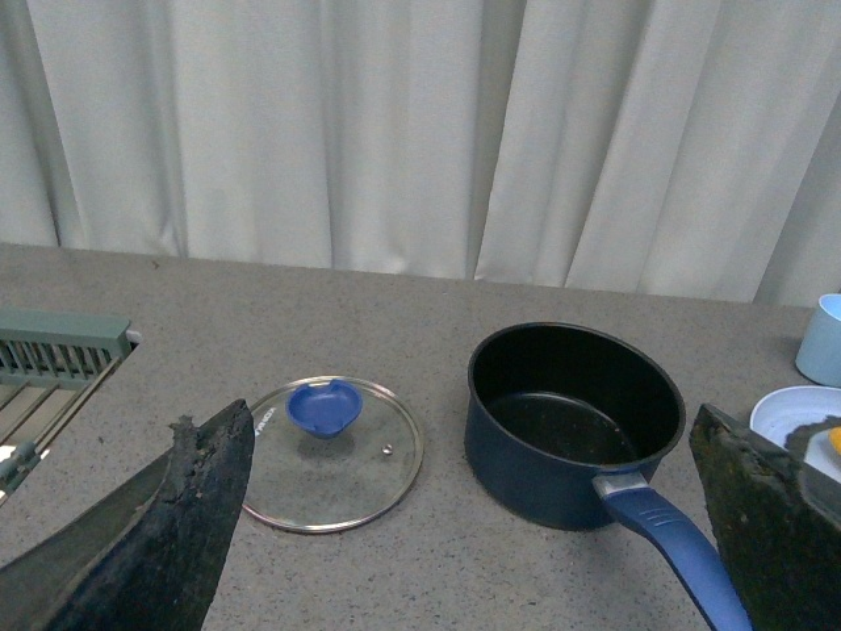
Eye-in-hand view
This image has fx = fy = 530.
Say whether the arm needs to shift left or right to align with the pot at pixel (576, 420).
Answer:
right
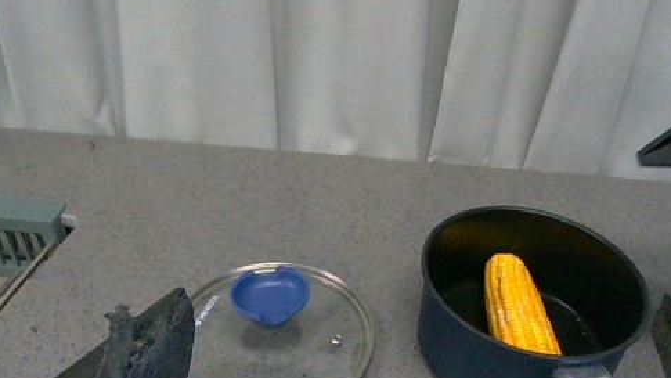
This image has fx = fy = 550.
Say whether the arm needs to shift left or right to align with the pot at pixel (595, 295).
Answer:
right
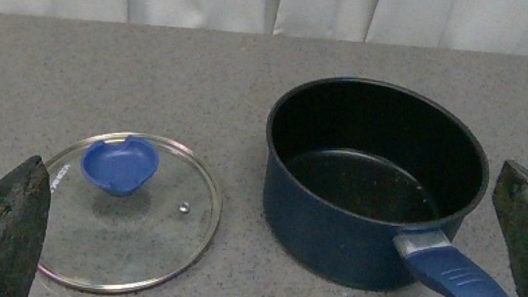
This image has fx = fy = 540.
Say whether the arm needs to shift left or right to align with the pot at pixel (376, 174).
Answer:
right
